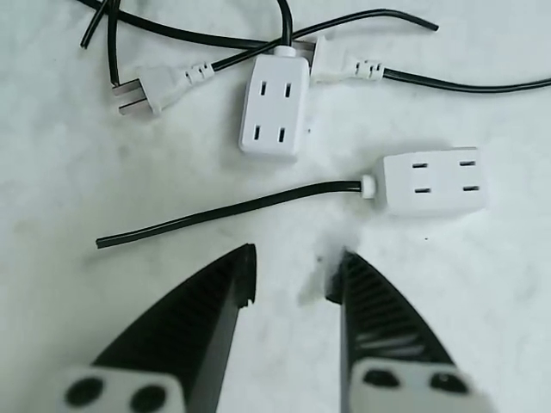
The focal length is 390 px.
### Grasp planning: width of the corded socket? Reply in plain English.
Somewhere near 2.9 cm.

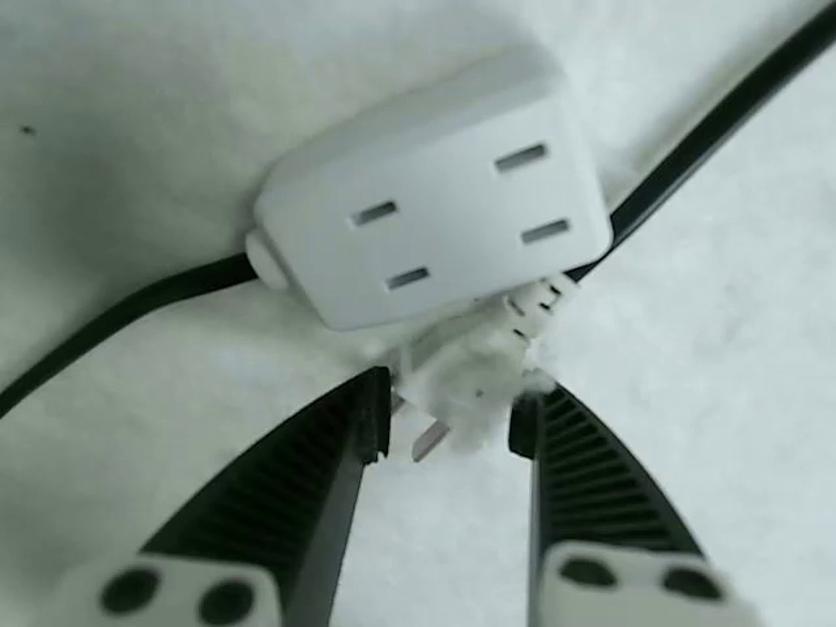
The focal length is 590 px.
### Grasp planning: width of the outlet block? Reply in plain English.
Somewhere near 3.4 cm.

